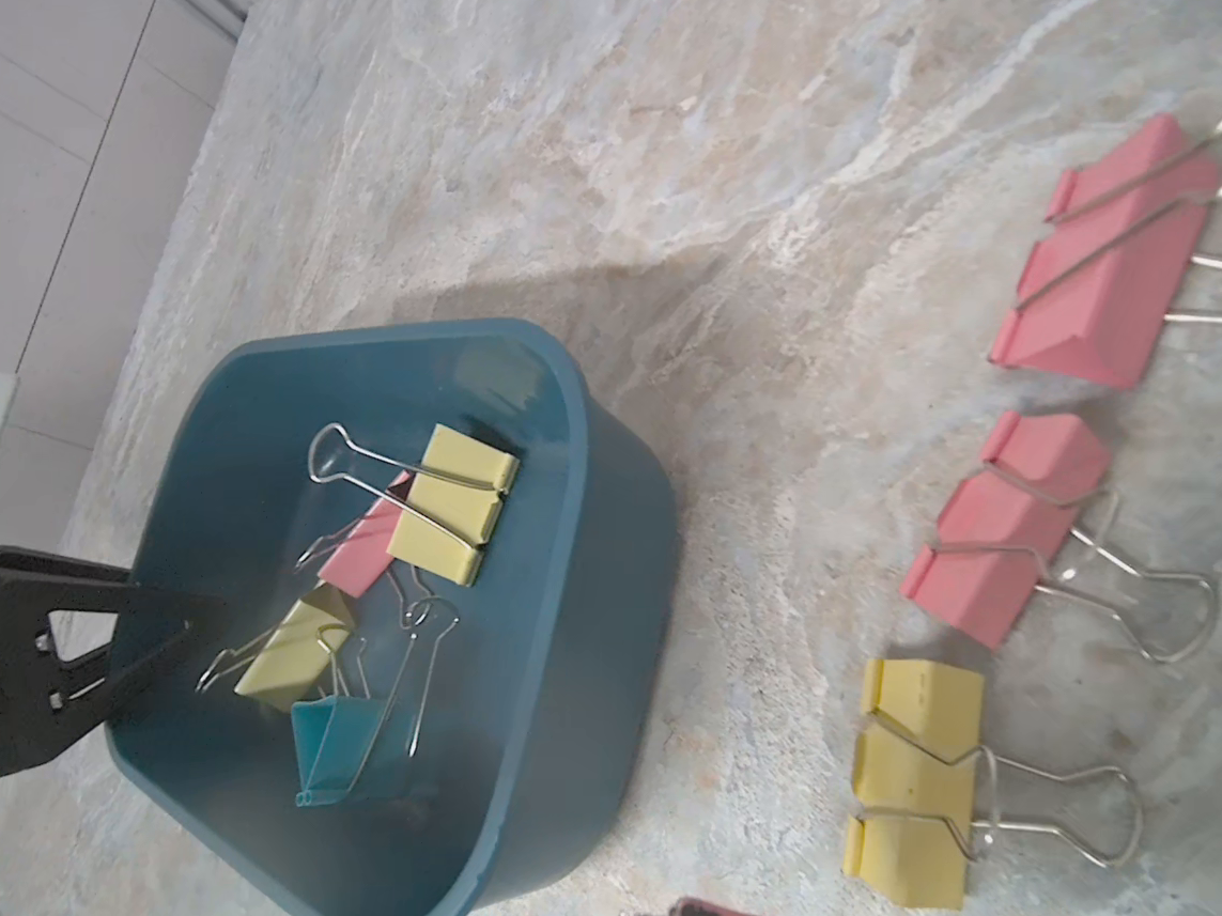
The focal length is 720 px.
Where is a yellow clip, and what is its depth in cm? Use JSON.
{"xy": [292, 660], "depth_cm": 30.8}
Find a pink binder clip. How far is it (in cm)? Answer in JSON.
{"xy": [1012, 512], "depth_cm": 16.1}
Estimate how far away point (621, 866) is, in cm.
22.0
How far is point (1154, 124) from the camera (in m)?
0.160
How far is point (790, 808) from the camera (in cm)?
19.5
